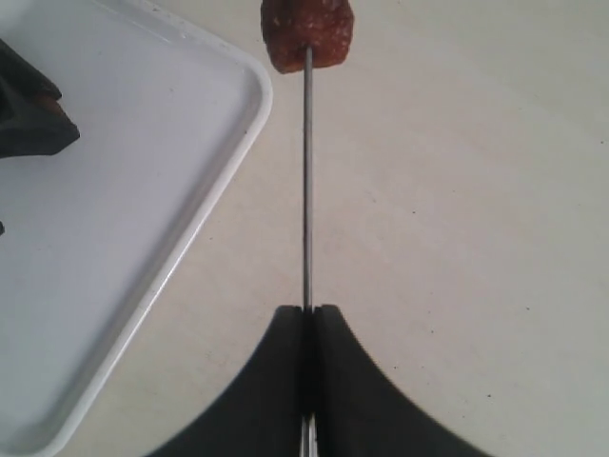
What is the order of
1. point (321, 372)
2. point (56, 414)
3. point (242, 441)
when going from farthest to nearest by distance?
point (56, 414), point (321, 372), point (242, 441)

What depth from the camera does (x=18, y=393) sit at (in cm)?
25.3

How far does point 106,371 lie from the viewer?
24.7cm

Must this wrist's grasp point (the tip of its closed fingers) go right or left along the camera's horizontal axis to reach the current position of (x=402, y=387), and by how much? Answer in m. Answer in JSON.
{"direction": "right", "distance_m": 0.051}

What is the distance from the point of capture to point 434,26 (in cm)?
28.1

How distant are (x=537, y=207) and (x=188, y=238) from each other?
0.192 meters

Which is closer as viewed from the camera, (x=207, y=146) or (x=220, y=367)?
(x=220, y=367)

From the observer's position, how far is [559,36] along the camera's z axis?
276 mm

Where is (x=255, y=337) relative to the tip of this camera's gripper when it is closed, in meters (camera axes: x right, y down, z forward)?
(-0.027, 0.035, 0.134)

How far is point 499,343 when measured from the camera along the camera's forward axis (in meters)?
0.247

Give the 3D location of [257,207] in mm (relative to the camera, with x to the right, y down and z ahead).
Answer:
(-26, -2, 267)

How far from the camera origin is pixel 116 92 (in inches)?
11.09

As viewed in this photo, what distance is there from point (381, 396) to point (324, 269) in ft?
0.596

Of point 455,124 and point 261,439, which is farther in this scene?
point 455,124

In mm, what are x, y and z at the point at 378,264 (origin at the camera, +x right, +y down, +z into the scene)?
(41, 29, 257)

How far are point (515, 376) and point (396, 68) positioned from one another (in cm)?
18.1

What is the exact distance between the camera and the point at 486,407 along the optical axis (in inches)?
9.53

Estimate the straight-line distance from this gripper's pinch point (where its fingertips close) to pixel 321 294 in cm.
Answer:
13.7

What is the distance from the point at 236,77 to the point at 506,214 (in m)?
0.173

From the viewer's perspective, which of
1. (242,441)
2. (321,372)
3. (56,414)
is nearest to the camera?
(242,441)

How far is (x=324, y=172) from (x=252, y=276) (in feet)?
0.234

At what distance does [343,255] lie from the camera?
25.9cm

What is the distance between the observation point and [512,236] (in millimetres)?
257

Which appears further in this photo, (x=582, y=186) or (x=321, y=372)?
(x=582, y=186)

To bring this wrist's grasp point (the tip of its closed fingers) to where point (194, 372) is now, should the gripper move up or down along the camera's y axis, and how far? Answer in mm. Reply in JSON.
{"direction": "down", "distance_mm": 53}

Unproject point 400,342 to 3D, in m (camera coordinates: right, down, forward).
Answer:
(0.052, 0.070, 0.250)

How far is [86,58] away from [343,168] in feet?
0.558
